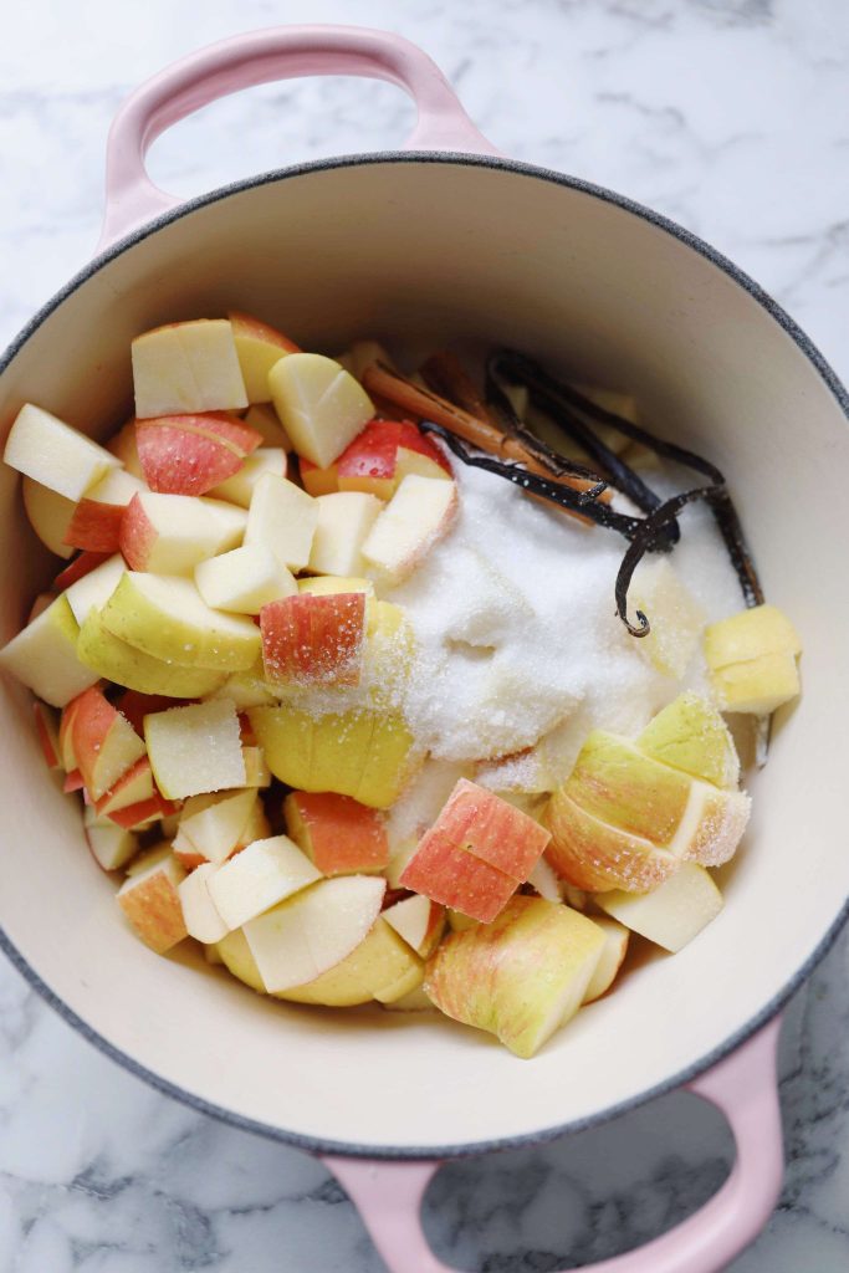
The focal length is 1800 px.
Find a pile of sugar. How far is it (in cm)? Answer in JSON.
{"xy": [536, 628], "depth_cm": 51.4}
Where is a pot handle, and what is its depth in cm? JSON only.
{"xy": [267, 67], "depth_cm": 49.0}
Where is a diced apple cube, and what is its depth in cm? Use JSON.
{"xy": [669, 908], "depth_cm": 51.1}
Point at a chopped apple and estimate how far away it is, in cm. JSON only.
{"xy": [638, 818], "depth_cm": 50.2}
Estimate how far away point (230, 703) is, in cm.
50.6
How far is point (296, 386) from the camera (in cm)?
52.2
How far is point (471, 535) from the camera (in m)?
0.529
